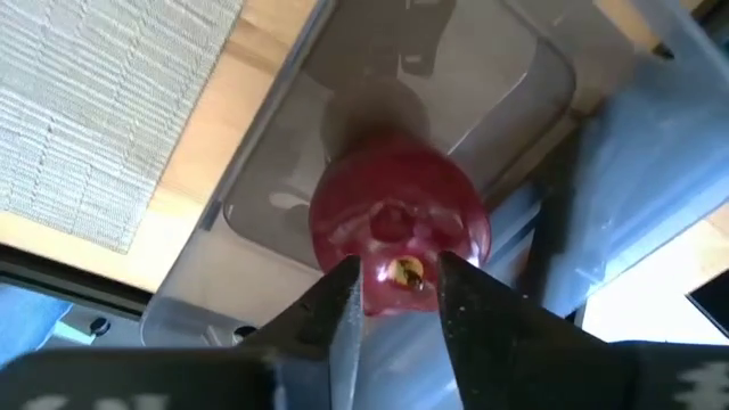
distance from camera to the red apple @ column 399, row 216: 5 in.
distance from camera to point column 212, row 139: 8 in.
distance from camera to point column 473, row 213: 5 in.
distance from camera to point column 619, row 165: 7 in.
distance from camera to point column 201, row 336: 11 in.
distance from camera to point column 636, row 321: 12 in.
